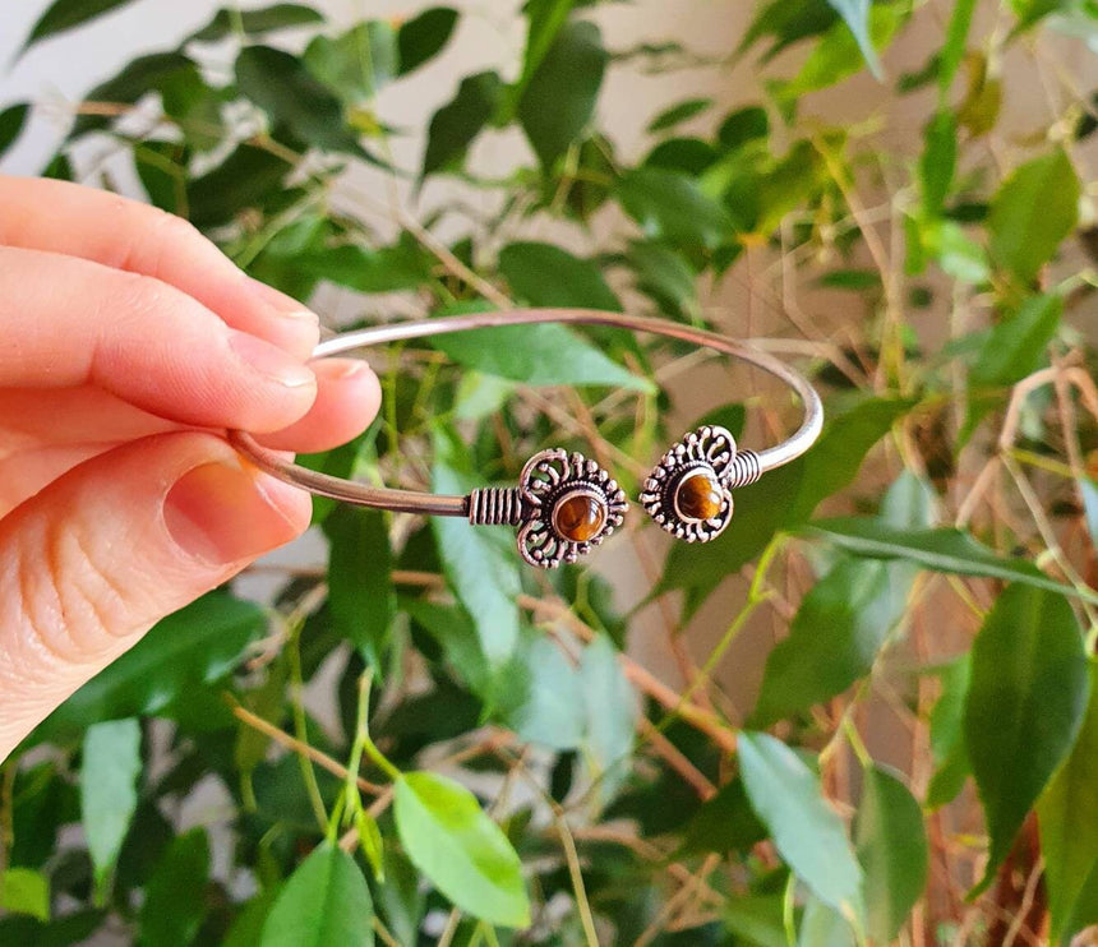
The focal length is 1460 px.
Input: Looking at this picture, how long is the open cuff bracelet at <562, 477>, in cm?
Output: 6.2
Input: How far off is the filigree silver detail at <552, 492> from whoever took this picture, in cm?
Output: 15.7
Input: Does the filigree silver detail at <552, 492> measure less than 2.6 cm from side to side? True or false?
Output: true
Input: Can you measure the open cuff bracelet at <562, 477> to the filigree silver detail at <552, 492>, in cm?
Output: 0.2
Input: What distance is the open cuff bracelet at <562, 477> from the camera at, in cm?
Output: 15.8
